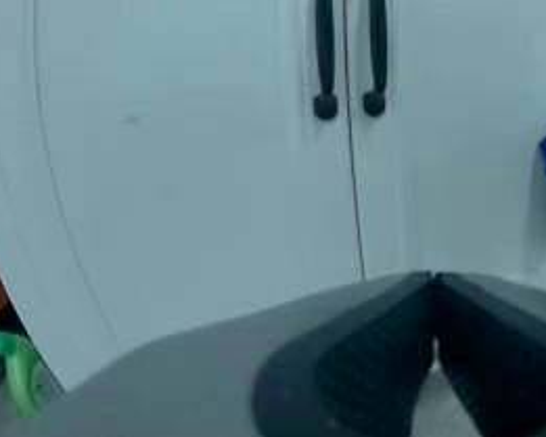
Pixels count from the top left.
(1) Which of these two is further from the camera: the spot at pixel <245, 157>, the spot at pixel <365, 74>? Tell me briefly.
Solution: My answer is the spot at pixel <245, 157>.
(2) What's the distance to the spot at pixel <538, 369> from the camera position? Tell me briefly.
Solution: Looks like 2 inches.
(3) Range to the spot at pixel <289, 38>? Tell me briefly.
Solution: Roughly 8 inches.
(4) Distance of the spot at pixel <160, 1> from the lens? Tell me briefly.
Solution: About 8 inches from the camera.
